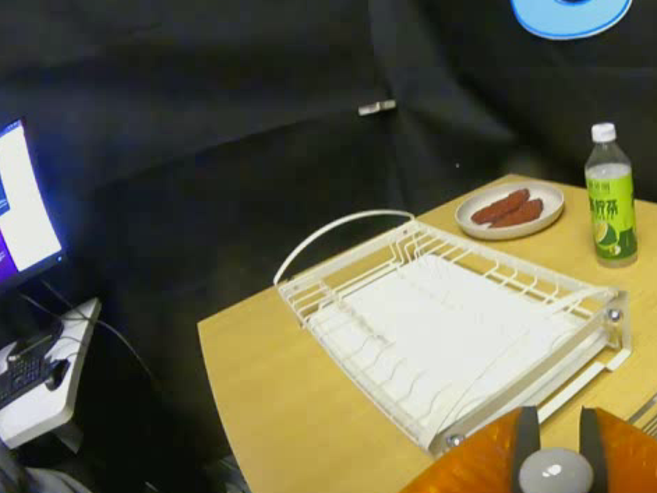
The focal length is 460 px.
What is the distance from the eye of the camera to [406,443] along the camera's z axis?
0.390 metres

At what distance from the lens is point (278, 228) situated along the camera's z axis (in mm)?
1180

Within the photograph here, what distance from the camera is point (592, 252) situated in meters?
0.549

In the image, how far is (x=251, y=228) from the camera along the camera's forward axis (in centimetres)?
116.4

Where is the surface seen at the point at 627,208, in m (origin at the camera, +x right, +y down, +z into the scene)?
(0.343, -0.051, 0.447)

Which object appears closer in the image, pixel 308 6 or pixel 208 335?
pixel 208 335

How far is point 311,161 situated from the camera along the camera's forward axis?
1155mm

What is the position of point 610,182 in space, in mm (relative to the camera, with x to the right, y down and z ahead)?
(313, -86, 439)

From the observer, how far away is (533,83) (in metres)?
0.766

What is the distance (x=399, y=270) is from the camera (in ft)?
2.245

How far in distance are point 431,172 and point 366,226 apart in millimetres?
235

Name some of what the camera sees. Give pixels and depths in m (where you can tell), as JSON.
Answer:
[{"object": "green bottle", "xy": [611, 197], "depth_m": 0.447}, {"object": "spoon", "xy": [554, 475]}, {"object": "white wire dish rack", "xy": [440, 324]}]

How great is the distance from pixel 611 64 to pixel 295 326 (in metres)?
0.695

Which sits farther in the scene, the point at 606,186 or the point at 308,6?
the point at 308,6

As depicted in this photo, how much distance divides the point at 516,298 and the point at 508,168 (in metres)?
0.553

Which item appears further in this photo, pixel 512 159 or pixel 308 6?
pixel 308 6

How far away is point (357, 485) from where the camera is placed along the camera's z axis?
365 mm

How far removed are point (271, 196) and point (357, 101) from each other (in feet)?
1.139
